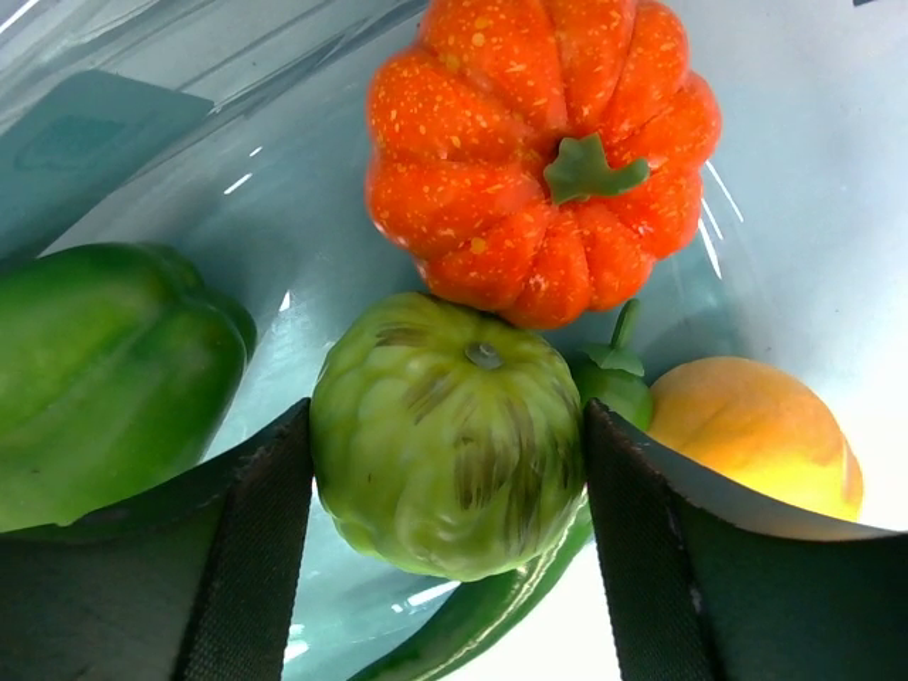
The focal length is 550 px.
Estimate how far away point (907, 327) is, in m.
0.192
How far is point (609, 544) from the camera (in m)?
0.119
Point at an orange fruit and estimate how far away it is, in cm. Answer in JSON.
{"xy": [735, 414], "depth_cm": 15.5}
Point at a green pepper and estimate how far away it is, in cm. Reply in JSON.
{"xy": [124, 355], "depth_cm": 11.8}
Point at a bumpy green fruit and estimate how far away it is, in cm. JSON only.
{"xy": [446, 410], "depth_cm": 11.6}
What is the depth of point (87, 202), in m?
0.126
